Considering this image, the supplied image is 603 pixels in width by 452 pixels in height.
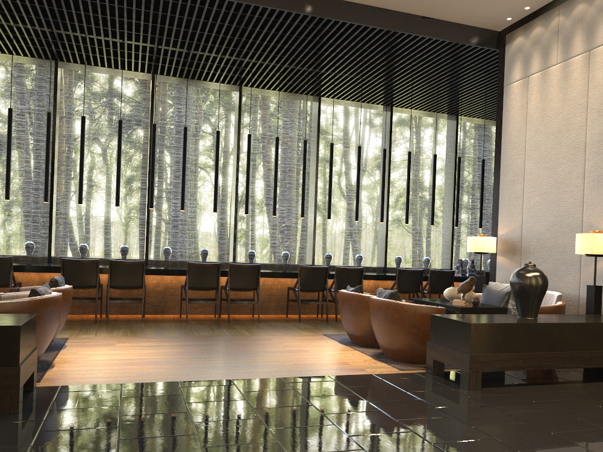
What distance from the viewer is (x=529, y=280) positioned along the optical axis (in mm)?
4478

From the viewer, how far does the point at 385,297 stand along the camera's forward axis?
16.7 feet

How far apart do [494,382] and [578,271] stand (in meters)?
2.35

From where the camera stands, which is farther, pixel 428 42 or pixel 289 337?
pixel 428 42

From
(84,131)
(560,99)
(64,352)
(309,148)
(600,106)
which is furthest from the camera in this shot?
(309,148)

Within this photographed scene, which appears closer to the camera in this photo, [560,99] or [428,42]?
[560,99]

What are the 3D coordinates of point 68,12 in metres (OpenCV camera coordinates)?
(-3.17, -2.91, 7.47)

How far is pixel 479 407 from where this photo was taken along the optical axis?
3.57 m

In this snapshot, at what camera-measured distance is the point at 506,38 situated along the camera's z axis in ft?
24.4

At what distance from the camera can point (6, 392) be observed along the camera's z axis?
10.0ft

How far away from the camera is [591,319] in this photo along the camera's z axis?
4.64 metres

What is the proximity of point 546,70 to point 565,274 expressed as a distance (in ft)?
8.30

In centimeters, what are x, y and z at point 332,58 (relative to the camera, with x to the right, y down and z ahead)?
(48, -254, 824)

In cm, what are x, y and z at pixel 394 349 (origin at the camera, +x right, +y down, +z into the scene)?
(88, 118, 500)

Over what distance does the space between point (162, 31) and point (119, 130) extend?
158 centimetres

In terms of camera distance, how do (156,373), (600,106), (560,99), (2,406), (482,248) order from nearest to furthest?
1. (2,406)
2. (156,373)
3. (600,106)
4. (560,99)
5. (482,248)

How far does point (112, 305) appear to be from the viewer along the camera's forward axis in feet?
25.3

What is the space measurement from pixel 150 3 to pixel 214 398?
5.56 m

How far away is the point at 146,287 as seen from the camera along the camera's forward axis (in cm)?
787

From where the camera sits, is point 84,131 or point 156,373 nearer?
point 156,373

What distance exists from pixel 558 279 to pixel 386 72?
4362mm

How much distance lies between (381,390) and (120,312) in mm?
5011

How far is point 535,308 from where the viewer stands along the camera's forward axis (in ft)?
14.8
